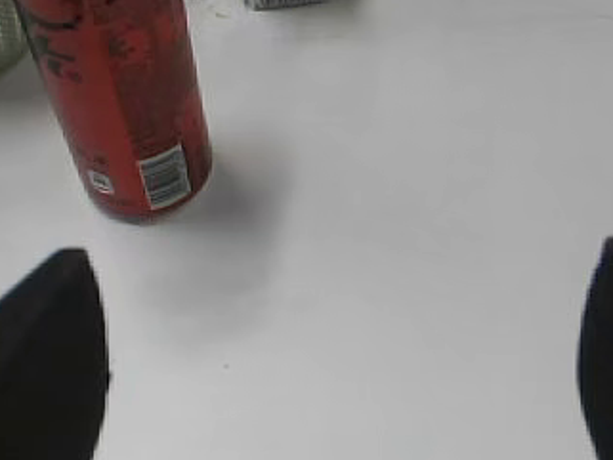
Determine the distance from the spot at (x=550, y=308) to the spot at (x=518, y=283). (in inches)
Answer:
approximately 0.6 inches
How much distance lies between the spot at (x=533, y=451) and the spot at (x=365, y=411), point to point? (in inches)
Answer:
approximately 2.4 inches
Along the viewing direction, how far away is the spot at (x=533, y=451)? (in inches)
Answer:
approximately 13.1 inches
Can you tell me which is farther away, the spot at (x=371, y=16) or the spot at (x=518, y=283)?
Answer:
the spot at (x=371, y=16)
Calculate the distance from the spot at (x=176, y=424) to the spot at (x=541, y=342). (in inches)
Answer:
approximately 5.4 inches
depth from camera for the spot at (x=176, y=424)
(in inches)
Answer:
approximately 13.6 inches
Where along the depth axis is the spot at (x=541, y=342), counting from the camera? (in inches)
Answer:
approximately 14.0 inches
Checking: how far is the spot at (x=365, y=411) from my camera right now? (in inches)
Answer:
approximately 13.5 inches
